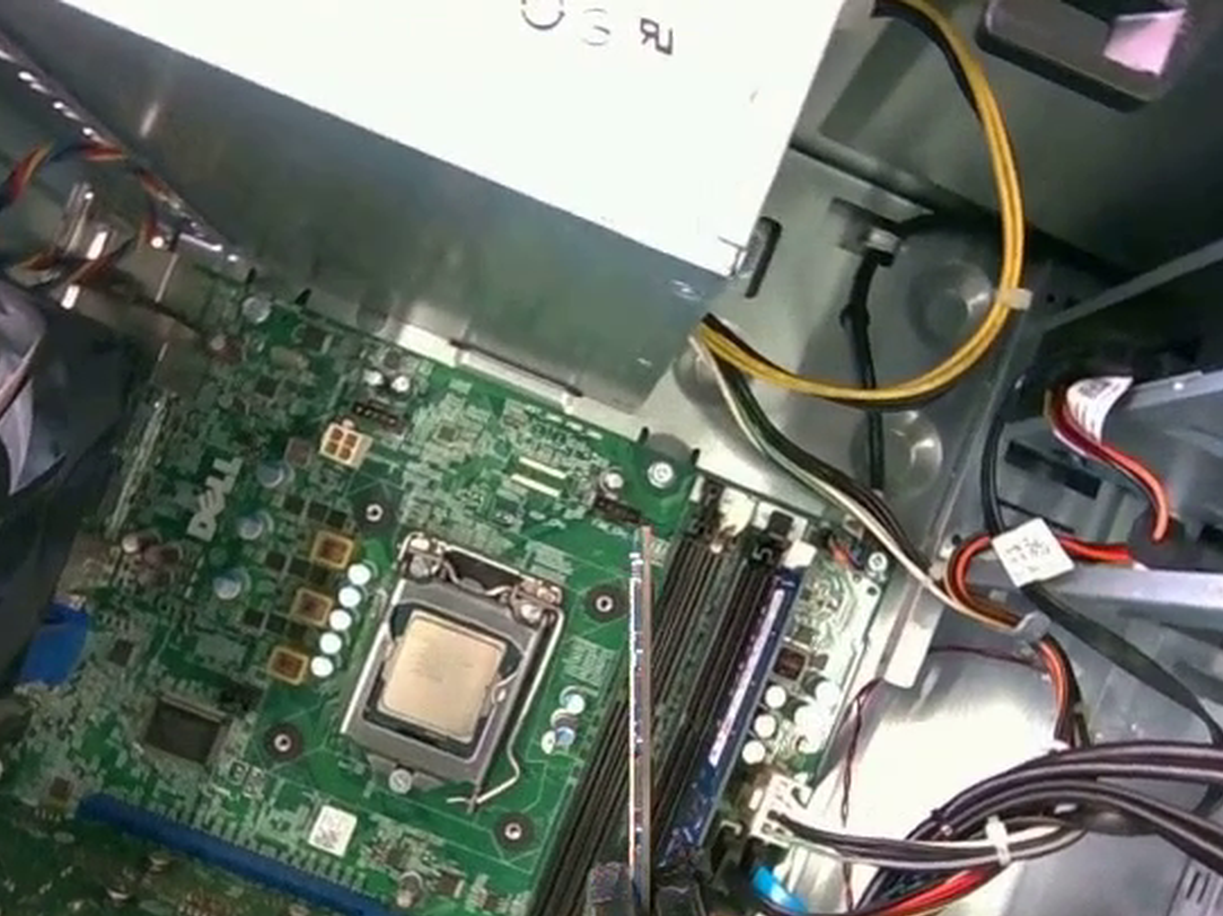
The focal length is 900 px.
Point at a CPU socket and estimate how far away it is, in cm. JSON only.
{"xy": [468, 632], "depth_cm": 26.9}
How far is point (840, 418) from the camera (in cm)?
28.9
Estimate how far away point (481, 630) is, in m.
0.269
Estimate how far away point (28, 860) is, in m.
0.225
